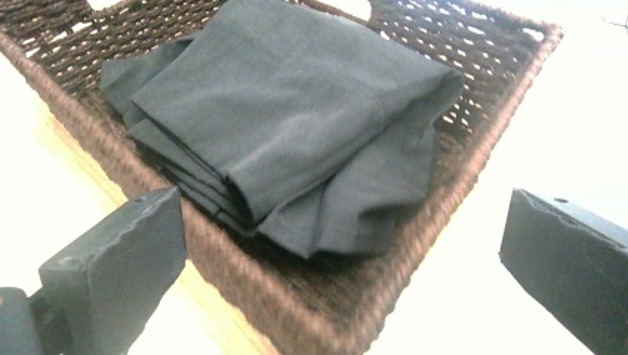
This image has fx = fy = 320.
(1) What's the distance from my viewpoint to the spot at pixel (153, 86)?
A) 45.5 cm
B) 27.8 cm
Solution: B
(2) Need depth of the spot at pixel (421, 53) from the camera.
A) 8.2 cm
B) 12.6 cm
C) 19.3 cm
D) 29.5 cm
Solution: D
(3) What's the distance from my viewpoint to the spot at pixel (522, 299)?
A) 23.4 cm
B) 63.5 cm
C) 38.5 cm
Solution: A
